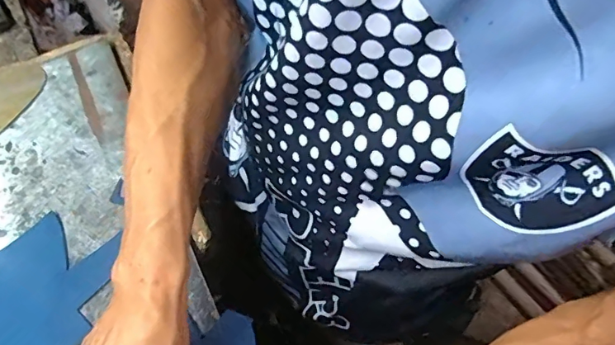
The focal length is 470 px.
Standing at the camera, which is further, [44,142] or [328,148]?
[44,142]

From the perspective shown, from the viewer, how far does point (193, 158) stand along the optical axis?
13.28 inches

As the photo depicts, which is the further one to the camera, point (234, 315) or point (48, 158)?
point (48, 158)

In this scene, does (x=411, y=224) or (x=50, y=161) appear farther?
(x=50, y=161)

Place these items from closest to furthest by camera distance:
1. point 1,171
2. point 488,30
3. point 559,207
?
point 488,30 → point 559,207 → point 1,171

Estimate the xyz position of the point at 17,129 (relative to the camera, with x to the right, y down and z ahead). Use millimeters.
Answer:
(-329, -50, 495)

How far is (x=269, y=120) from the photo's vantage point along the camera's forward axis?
13.72 inches

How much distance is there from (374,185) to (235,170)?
284 mm

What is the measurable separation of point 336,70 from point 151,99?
13.9cm

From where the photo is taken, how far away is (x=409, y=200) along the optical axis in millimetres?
310

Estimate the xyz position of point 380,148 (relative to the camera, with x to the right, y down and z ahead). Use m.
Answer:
(0.040, -0.013, 0.284)

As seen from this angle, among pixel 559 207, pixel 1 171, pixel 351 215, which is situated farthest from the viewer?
pixel 1 171

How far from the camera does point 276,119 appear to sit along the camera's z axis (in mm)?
344

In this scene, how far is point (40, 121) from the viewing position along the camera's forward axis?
50.2 centimetres

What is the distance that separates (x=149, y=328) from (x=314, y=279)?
237 mm

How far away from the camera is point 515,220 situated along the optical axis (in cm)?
26.3

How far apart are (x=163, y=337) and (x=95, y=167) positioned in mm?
249

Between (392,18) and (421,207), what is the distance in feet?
0.403

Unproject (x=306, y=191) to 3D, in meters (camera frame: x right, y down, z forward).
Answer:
(-0.002, 0.016, 0.363)

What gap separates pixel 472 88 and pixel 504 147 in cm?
3.0

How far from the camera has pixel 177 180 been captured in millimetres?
326

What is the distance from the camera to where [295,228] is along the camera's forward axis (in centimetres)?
41.5

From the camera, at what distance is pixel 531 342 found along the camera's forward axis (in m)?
0.300
